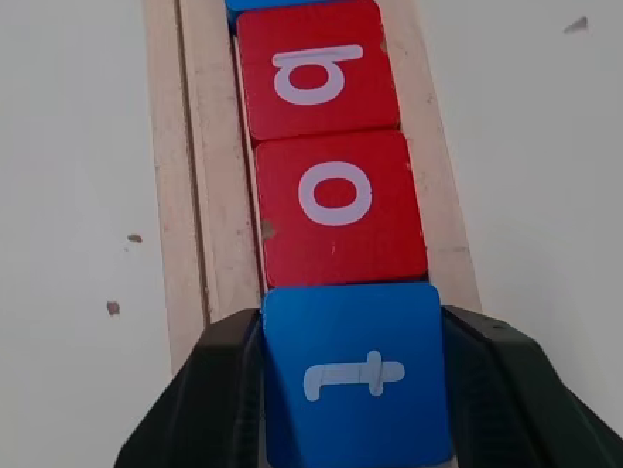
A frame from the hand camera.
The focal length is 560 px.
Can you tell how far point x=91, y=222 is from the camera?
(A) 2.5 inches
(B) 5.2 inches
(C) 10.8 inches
(B) 5.2 inches
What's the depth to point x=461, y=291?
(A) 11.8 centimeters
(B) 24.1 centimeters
(A) 11.8 centimeters
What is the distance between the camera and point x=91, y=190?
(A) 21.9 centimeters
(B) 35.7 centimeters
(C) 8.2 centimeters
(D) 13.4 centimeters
(D) 13.4 centimeters
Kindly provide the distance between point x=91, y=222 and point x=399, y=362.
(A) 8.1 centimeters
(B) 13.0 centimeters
(A) 8.1 centimeters
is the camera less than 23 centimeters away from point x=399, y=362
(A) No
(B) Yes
(B) Yes
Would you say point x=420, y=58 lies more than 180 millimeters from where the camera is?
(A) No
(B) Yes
(A) No
